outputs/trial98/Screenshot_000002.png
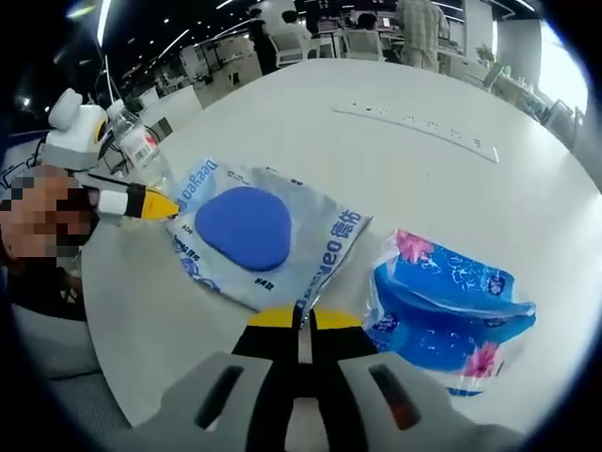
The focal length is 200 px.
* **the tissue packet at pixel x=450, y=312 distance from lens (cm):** 8
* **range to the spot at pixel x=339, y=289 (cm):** 14
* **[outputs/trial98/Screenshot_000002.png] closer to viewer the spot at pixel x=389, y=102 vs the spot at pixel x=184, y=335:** spot at pixel x=184, y=335
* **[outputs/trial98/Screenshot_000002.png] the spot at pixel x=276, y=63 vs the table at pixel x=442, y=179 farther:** spot at pixel x=276, y=63
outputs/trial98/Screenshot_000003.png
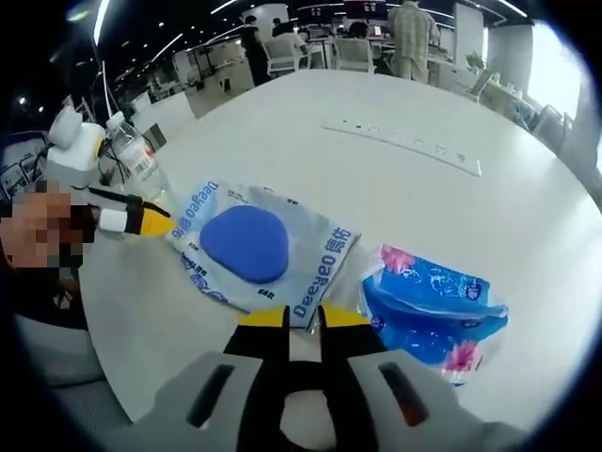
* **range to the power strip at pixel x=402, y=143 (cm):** 28
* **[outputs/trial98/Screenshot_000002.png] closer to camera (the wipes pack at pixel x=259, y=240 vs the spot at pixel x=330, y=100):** wipes pack at pixel x=259, y=240
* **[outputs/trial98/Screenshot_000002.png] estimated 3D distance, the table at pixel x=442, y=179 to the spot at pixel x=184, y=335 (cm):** 30
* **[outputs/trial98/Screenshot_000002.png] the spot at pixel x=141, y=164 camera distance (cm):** 22
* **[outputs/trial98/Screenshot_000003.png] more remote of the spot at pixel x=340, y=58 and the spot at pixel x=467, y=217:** spot at pixel x=340, y=58
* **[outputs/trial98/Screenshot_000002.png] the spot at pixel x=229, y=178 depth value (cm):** 21
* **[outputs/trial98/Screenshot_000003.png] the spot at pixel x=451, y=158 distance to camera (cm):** 25
